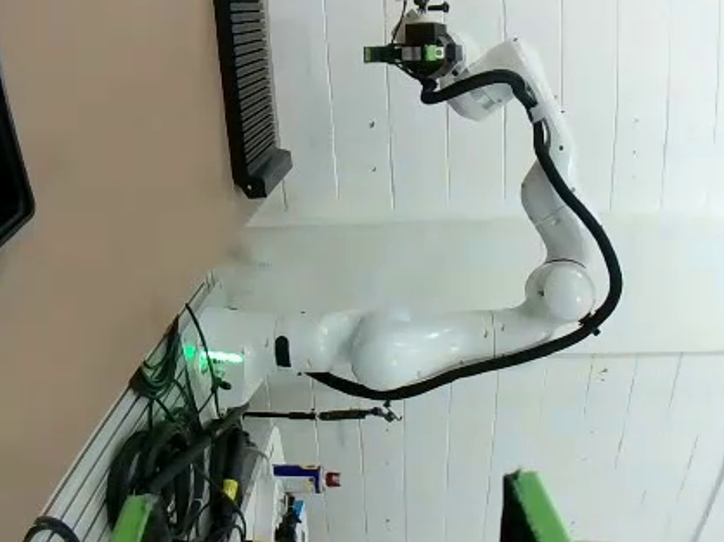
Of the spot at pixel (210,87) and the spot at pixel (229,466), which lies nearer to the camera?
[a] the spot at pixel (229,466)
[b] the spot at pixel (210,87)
b
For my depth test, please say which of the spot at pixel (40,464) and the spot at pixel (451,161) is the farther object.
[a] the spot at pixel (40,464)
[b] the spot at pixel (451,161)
b
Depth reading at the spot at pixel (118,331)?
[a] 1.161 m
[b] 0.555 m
b
